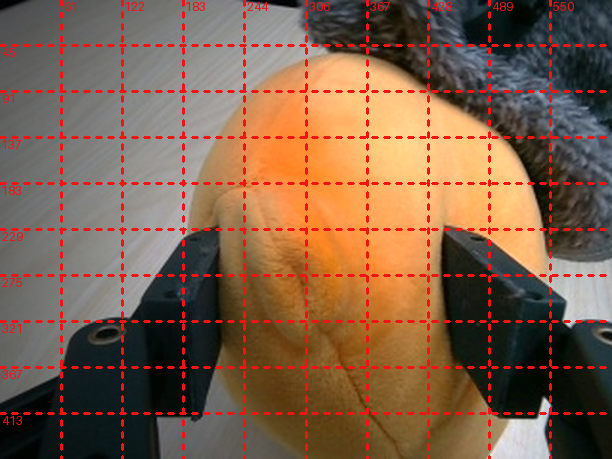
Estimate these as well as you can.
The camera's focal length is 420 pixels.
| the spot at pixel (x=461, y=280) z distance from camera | 8.5 cm |
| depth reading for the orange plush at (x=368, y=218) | 8.4 cm |
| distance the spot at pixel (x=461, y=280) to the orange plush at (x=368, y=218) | 2.3 cm |
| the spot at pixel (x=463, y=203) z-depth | 9.6 cm |
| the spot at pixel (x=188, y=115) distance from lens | 30.1 cm |
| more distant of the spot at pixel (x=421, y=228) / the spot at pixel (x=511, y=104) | the spot at pixel (x=511, y=104) |
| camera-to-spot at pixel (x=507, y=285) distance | 7.1 cm |
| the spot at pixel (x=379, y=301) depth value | 8.4 cm |
